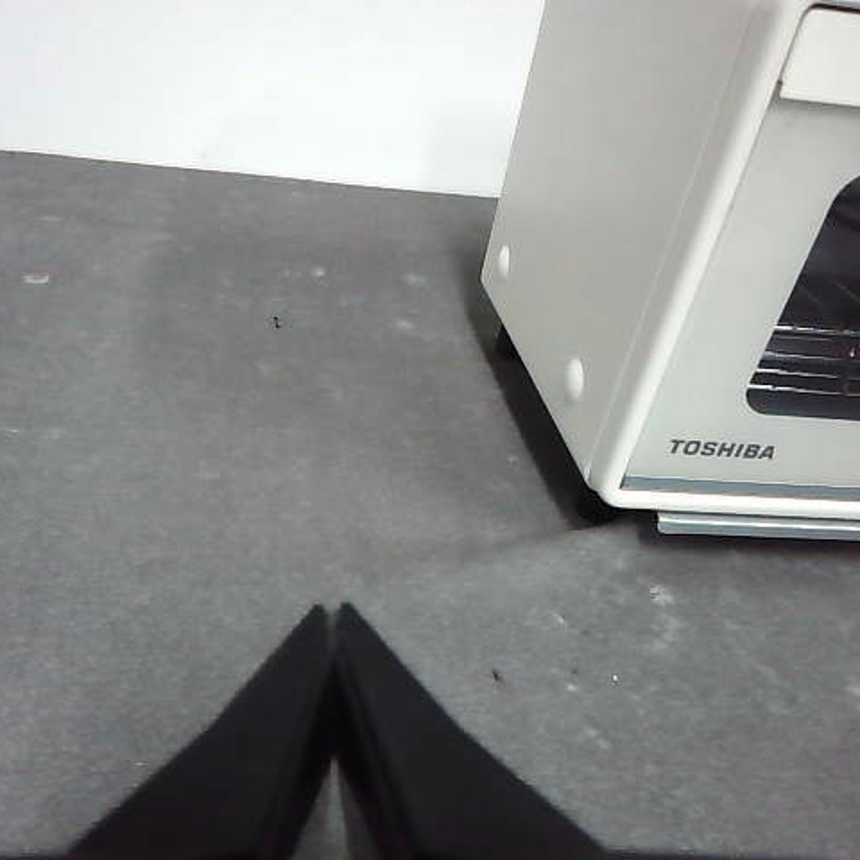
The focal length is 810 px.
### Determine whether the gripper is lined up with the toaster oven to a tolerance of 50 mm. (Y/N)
N.

